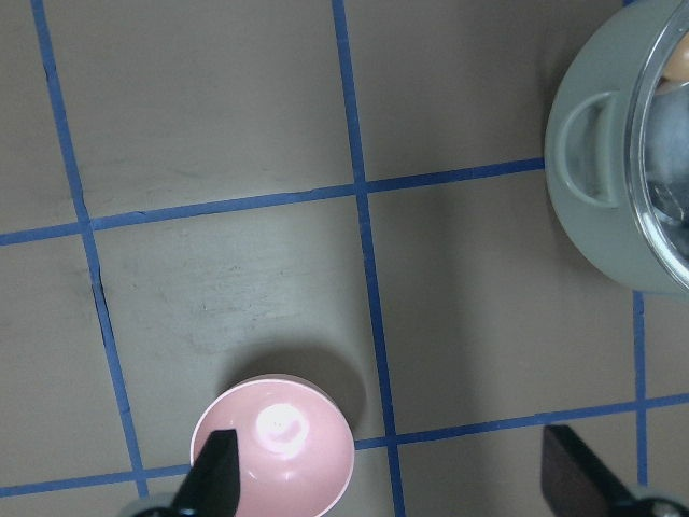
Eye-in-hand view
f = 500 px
### In the direction the fingers point, how far is the small pink bowl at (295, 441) ahead of the jaws?
(A) 286mm
(B) 143mm
A

### Does aligning the hand with the small pink bowl involve moving right?
(A) No
(B) Yes
A

### Estimate the vertical offset, in the gripper frame, from the end-effector axis to the small pink bowl.
(A) down 140mm
(B) up 140mm
A

